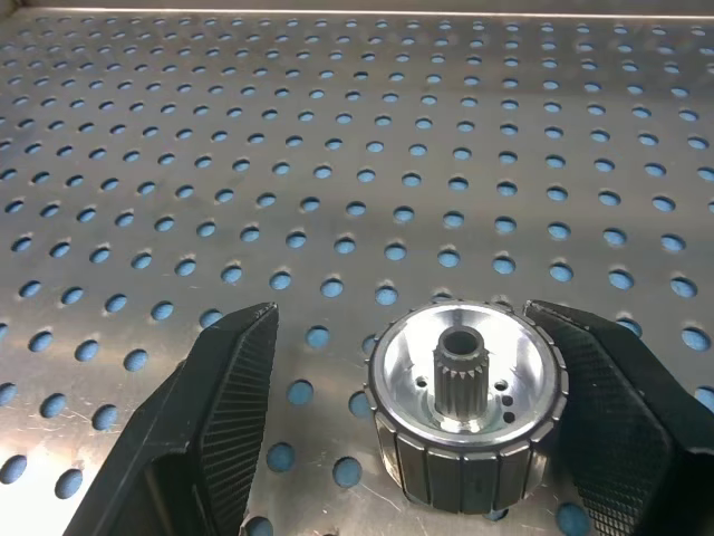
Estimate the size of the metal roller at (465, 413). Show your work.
Actual size ≈ 4.2 cm
Edge pixels: (457, 512), (474, 303)
Size in pixels = √((474 − 457)² + (512 − 303)²) = 210 px
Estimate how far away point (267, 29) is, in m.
0.230
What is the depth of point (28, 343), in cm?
12.5
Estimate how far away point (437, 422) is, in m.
0.084
